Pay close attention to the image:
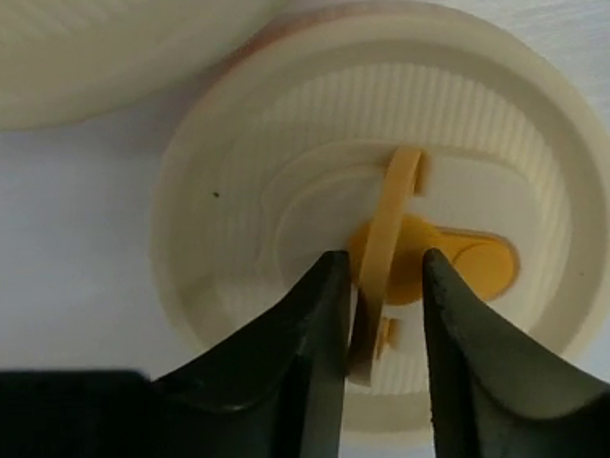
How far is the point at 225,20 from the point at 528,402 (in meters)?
0.062

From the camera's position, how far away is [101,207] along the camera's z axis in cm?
16.8

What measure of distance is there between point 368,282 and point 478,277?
3.0 centimetres

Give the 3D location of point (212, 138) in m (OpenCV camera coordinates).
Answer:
(-0.021, -0.021, 0.150)

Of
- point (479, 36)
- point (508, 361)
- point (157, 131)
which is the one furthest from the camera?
point (157, 131)

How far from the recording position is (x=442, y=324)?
10.2 centimetres

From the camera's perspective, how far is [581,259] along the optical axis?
0.157m

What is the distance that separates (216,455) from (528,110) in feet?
0.379

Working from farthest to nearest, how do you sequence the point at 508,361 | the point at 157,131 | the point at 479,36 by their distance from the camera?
the point at 157,131
the point at 479,36
the point at 508,361

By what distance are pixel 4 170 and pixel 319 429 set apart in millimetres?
109

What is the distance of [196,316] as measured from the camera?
170 millimetres

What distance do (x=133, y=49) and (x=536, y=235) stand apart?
108mm

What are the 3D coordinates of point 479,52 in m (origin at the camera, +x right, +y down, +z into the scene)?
(0.039, -0.039, 0.134)

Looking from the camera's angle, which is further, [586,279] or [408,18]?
[586,279]

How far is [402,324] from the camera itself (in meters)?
0.166

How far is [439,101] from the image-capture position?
142 millimetres

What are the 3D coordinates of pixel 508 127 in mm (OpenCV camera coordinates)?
(48, -24, 143)

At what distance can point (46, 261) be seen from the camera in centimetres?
17.6

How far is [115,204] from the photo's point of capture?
0.167 metres

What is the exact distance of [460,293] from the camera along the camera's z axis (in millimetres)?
111

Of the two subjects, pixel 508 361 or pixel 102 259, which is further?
pixel 102 259

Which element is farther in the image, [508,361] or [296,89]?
[296,89]
